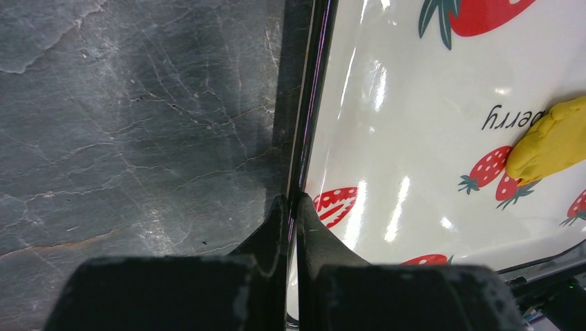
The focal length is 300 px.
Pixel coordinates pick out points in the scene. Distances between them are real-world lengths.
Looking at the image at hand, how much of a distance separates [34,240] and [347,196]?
149 millimetres

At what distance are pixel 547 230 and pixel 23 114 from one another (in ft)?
1.380

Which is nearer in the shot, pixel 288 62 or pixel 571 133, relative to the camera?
pixel 288 62

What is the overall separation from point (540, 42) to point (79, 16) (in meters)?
0.208

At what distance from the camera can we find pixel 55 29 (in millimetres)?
91

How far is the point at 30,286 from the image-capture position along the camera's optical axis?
0.139 metres

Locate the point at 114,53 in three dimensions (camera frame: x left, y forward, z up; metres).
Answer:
(0.061, 0.099, 0.038)

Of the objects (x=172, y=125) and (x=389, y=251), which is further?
(x=389, y=251)

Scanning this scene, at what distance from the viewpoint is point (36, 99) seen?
99 millimetres

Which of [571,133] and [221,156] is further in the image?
[571,133]

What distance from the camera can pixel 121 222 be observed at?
5.36 inches

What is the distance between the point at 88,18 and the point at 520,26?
7.29 inches

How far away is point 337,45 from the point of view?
0.397 ft

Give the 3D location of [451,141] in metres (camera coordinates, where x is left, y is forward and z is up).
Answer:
(-0.092, 0.178, 0.015)

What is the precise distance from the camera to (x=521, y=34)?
15.0cm

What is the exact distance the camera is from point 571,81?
18.4 cm

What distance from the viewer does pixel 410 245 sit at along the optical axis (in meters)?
0.232
